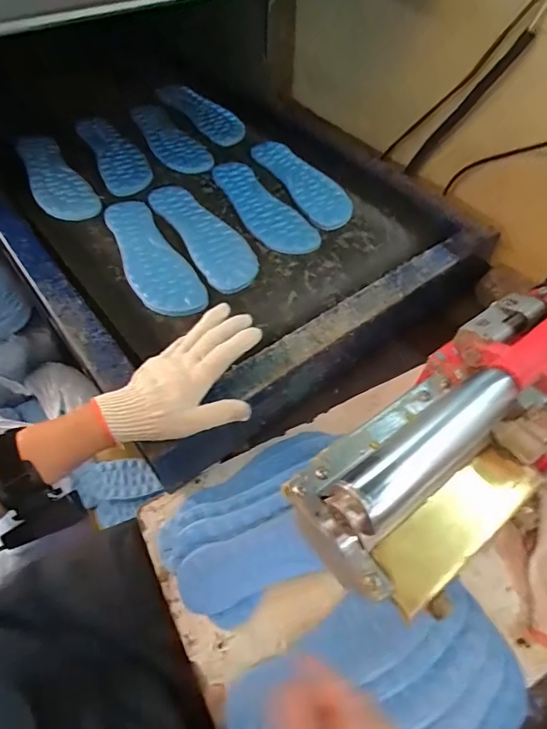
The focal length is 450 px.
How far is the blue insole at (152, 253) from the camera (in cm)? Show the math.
Edges: (110, 205), (191, 315)
Real size ≈ 18.7 cm
Apparent size = √((191 − 110)² + (315 − 205)²) = 137 px
Distance from the camera = focal length × real size ÷ apparent size = 450 × 18.7 ÷ 137 = 61.4 cm
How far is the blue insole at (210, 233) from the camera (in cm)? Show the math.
Edges: (167, 186), (245, 288)
Real size ≈ 18.7 cm
Apparent size = √((245 − 167)² + (288 − 186)²) = 128 px
Distance from the camera = focal length × real size ÷ apparent size = 450 × 18.7 ÷ 128 = 65.7 cm
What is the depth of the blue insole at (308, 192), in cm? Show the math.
Edges: (267, 141), (344, 226)
Real size ≈ 19.1 cm
Apparent size = √((344 − 267)² + (226 − 141)²) = 115 px
Distance from the camera = focal length × real size ÷ apparent size = 450 × 19.1 ÷ 115 = 74.7 cm
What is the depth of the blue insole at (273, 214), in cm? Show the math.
Edges: (215, 166), (309, 253)
Real size ≈ 19.8 cm
Apparent size = √((309 − 215)² + (253 − 166)²) = 128 px
Distance from the camera = focal length × real size ÷ apparent size = 450 × 19.8 ÷ 128 = 69.6 cm
